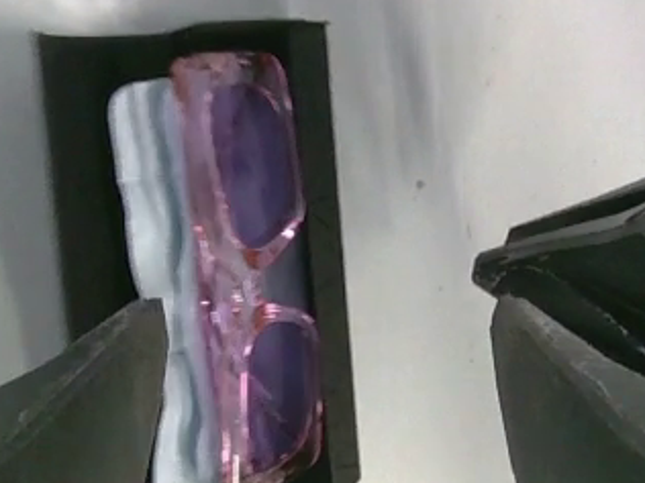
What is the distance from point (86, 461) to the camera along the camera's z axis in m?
0.103

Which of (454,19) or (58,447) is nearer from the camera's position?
(58,447)

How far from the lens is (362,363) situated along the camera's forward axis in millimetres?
315

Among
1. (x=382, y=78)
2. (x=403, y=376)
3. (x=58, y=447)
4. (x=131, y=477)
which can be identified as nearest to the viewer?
(x=58, y=447)

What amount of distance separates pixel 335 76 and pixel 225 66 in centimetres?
6.1

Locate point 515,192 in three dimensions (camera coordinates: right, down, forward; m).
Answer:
(0.087, -0.022, 0.358)

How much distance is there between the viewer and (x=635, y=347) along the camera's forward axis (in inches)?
9.75

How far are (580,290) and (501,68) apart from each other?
0.122m

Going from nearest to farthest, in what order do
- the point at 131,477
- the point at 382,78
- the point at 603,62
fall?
the point at 131,477, the point at 382,78, the point at 603,62

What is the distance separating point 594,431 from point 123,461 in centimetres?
6.8

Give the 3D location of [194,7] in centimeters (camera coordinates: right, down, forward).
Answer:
(-4.1, -7.5, 25.2)

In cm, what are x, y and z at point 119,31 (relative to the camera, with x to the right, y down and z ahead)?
(-6.1, -6.3, 23.8)

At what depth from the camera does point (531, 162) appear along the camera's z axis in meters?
0.362

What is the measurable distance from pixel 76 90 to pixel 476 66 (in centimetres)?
17.3

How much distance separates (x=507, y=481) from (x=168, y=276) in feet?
0.692

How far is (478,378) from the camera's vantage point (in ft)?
1.175

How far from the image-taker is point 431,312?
0.335m

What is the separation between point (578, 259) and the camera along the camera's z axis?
257mm

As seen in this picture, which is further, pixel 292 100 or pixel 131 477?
pixel 292 100

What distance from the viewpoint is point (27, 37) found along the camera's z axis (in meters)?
0.223

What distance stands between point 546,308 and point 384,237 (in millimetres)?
70

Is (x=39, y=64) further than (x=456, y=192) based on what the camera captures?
No

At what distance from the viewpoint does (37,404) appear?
0.315 feet
